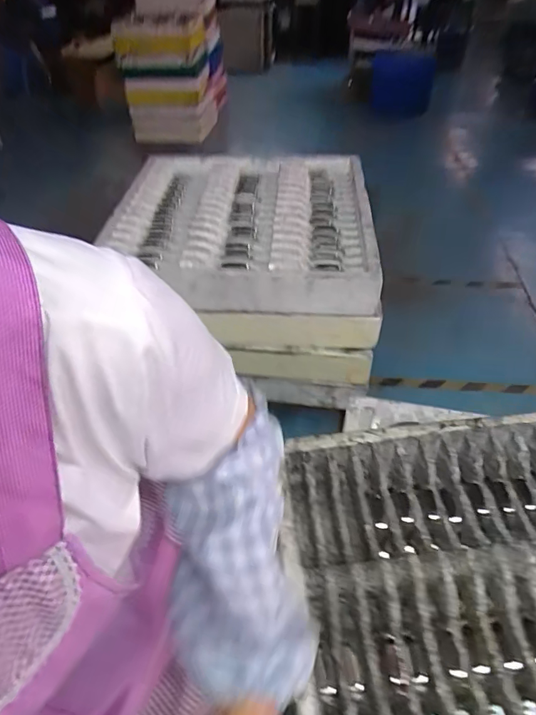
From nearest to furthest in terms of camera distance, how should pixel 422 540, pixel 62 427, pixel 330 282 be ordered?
1. pixel 62 427
2. pixel 422 540
3. pixel 330 282

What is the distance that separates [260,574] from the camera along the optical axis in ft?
1.21

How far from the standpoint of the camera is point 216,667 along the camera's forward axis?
318 millimetres

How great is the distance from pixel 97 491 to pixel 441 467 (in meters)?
0.55

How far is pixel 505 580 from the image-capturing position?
54.3cm

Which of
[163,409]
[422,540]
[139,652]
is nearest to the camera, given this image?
[163,409]

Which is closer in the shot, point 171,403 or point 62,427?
point 62,427

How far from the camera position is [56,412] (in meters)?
0.21

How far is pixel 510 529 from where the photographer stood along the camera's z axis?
615 mm

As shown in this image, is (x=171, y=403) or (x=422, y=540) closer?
(x=171, y=403)

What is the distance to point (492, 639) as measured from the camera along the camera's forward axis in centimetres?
51.8

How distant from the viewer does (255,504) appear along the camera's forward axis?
0.39 metres

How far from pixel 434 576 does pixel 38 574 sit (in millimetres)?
472

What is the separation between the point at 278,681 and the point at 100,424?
0.23 metres

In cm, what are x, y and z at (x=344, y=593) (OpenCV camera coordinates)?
(9.4, 29.1, 57.1)

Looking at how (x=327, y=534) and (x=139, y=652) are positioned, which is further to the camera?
(x=327, y=534)

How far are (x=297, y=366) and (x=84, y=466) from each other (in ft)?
2.44

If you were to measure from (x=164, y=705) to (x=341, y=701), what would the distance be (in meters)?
0.18

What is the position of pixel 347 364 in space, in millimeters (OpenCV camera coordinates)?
(163, 13, 943)

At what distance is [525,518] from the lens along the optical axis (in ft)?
2.01

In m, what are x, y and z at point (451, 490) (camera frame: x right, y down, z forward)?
(0.258, 0.187, 0.648)

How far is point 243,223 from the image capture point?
1005 mm

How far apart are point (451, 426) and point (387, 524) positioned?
181 mm
